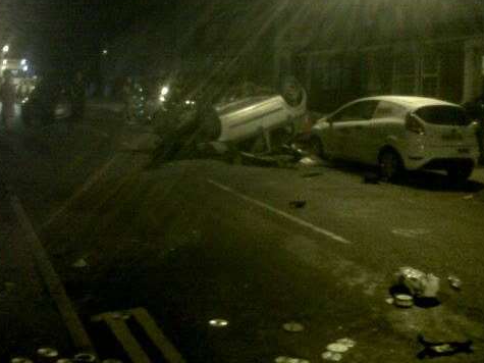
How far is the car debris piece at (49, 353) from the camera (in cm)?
601.2
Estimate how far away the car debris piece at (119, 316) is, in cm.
693.8
